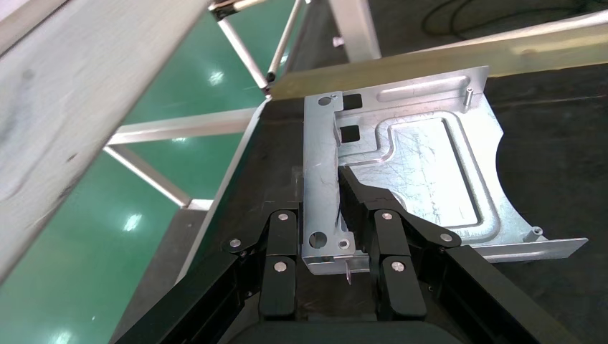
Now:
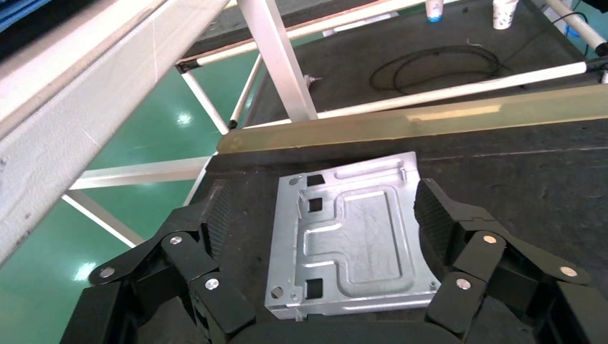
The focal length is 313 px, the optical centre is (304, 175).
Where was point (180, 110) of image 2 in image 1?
[212, 66]
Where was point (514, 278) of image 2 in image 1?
on the gripper
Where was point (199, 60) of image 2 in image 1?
[236, 4]
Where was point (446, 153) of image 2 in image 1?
[576, 92]
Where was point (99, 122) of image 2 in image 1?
[154, 32]
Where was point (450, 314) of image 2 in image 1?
on the gripper
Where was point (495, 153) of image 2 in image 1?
out of view
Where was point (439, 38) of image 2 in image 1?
out of view
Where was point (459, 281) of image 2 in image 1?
on the gripper
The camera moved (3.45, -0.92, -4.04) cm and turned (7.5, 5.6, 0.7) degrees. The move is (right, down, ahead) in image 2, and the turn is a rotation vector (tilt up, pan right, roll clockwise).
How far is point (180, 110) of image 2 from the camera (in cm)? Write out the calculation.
Same point in image 1: (212, 66)
Lens distortion: small
With the camera's turn undone = (212, 66) rotated by (-7.5, -5.6, -0.7) degrees = (181, 109)
Parallax in x = 181 − 180 = 1 px, too small to triangulate
Estimated depth ≈ 129.1 cm
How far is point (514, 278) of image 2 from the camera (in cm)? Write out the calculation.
Same point in image 1: it moves with the camera, so can't triangulate
Estimated depth ≈ 9.8 cm
